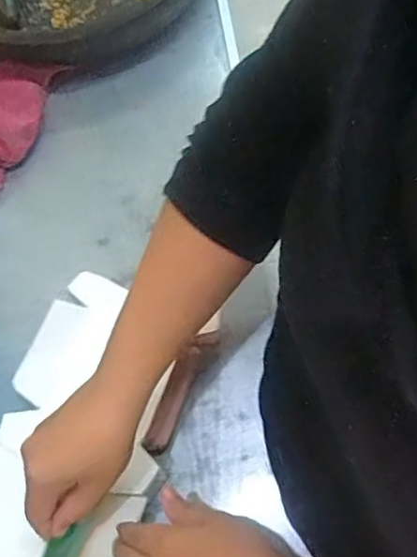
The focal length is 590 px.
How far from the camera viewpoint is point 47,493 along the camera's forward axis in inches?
17.12

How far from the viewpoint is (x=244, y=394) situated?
0.567 m

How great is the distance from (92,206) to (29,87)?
169 mm

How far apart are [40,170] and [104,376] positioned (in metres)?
0.324

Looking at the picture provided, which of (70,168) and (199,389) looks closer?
(199,389)

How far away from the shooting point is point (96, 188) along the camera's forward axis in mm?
680

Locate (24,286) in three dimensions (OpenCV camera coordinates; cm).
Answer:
(-19.3, 0.9, 63.4)

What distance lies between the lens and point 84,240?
65.3cm

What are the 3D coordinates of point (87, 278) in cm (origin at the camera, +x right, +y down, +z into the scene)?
(-12.5, 0.0, 61.9)

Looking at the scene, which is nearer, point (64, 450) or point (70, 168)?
point (64, 450)

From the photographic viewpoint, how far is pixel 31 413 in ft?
1.863

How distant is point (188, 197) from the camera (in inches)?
17.84

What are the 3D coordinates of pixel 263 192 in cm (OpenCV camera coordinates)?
(4.3, -6.6, 45.2)

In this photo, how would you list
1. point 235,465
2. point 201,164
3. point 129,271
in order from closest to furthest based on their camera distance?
1. point 201,164
2. point 235,465
3. point 129,271

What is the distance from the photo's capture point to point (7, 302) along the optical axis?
0.631m

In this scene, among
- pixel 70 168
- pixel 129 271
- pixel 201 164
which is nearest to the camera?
pixel 201 164

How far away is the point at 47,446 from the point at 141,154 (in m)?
0.371

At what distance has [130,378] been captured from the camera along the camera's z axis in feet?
1.480

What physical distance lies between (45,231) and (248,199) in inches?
11.58

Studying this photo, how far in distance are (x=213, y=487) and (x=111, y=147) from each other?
40.1cm

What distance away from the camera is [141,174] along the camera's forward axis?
26.72 inches

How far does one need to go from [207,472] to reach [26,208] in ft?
1.157

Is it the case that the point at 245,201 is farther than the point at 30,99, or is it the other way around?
the point at 30,99
